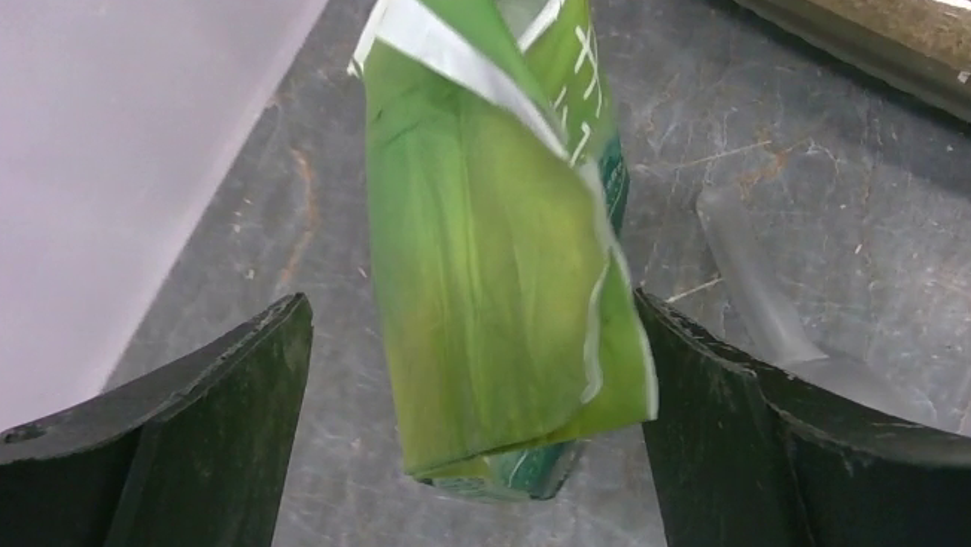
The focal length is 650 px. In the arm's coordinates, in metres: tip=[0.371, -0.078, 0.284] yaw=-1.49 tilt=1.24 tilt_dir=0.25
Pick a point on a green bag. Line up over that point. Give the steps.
Green bag: pixel (520, 368)
Going straight down, the gripper lands at: (468, 310)
Gap right in the picture ~ 0.020 m
Gap up in the picture ~ -0.016 m
Picture right, in the arm's axes = (cos(yaw), sin(yaw)) = (cos(-1.49), sin(-1.49)) = (0.081, -0.997)
Picture up, in the arm's axes = (-sin(yaw), cos(yaw)) = (0.997, 0.081)
Move = gap right * picture right + gap up * picture up = 0.020 * (0.081, -0.997) + (-0.016) * (0.997, 0.081) = (-0.014, -0.021) m
Target = tip + move = (0.371, -0.078) + (-0.014, -0.021) = (0.357, -0.099) m
Distance to move = sqrt((-0.014)**2 + (-0.021)**2) = 0.025 m
Lined up already (within 0.02 m)? 0.025 >= 0.02, so no
